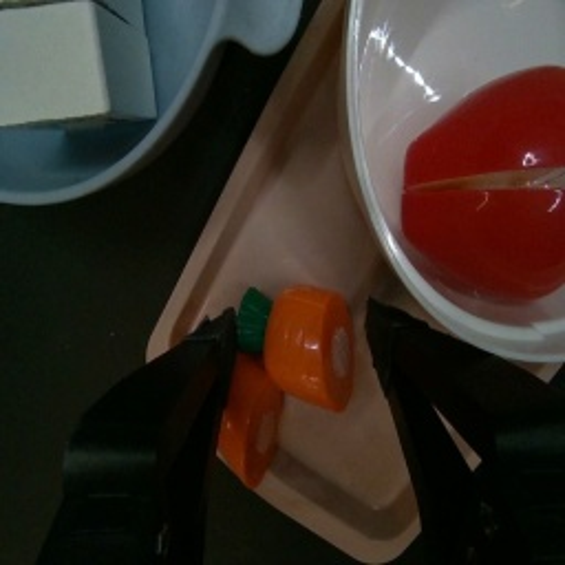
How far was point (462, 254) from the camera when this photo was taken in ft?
0.36

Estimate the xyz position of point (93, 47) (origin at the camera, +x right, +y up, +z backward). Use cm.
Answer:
(-4.9, 4.5, -8.9)

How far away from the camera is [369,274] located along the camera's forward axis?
0.15m

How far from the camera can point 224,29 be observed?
8.3 centimetres

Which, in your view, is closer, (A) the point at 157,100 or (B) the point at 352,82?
(B) the point at 352,82

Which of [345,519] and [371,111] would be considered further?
[345,519]

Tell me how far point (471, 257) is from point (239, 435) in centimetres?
9.2

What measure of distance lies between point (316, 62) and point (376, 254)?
2.47 inches

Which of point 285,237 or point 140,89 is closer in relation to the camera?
point 140,89

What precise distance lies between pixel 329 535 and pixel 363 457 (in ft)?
0.11

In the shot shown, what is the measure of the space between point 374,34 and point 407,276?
0.247 ft

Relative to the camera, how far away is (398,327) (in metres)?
0.12

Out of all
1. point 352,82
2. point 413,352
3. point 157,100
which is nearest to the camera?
point 352,82

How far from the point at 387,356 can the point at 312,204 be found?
5.6 centimetres

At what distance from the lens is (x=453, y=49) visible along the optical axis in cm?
13.1

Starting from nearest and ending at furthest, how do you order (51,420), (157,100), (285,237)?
(157,100) < (285,237) < (51,420)

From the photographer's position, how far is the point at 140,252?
154 millimetres

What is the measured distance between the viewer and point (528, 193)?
0.10 m

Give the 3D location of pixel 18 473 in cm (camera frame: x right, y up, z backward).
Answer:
(-13.8, -7.5, -17.8)

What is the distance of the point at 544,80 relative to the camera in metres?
0.10

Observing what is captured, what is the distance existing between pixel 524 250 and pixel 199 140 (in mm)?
120

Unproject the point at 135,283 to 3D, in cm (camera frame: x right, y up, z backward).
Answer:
(-6.7, -0.1, -15.7)

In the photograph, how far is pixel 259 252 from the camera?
5.94 inches
